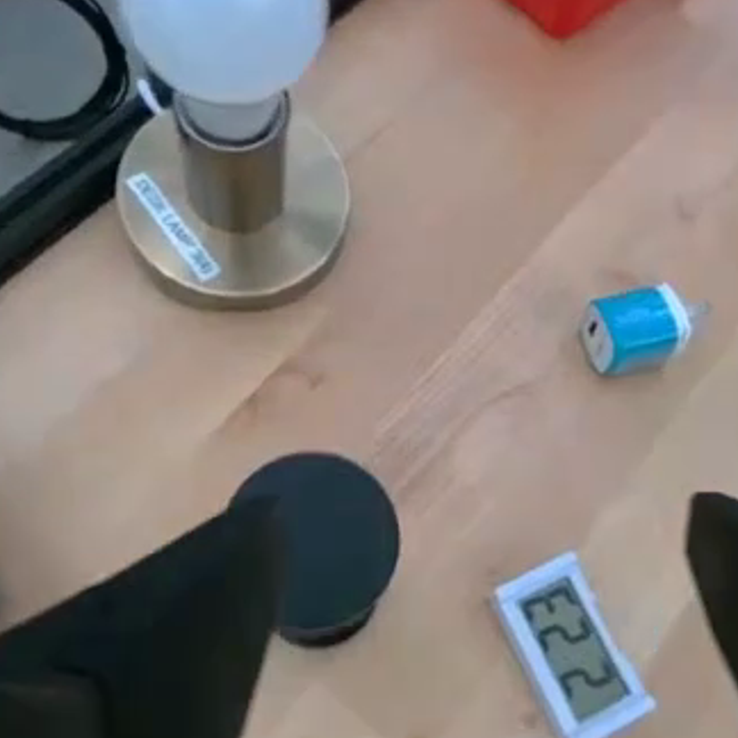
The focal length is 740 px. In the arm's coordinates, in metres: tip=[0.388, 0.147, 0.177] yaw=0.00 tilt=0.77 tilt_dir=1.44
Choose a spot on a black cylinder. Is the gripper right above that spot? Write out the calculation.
Black cylinder: pixel (315, 550)
Where the gripper would land: (387, 632)
Gap right in the picture ≈ -0.026 m
Gap up in the picture ≈ 0.011 m
Picture right, in the arm's axes = (cos(yaw), sin(yaw)) = (cos(0.00), sin(0.00)) = (1.000, 0.000)
Picture up, in the arm's axes = (-sin(yaw), cos(yaw)) = (0.000, 1.000)
Move = gap right × picture right + gap up × picture up = -0.026 × (1.000, 0.000) + 0.011 × (0.000, 1.000) = (-0.026, 0.011) m
Target = tip + move = (0.388, 0.147) + (-0.026, 0.011) = (0.362, 0.158) m
Distance to move = √((-0.026)² + 0.011²) = 0.028 m
Lined up (within 0.02 m)? 0.028 ≥ 0.02, so no
